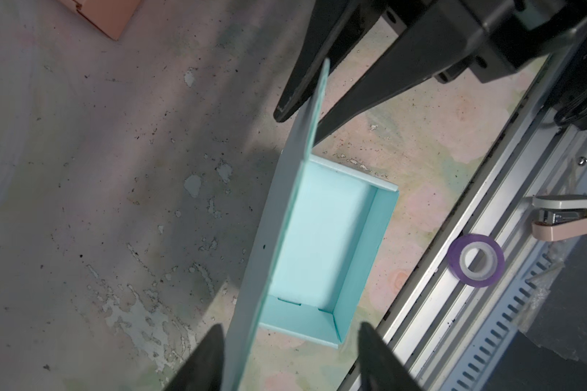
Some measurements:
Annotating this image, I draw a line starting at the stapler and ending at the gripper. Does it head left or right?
Left
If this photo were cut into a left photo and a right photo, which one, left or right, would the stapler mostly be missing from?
Left
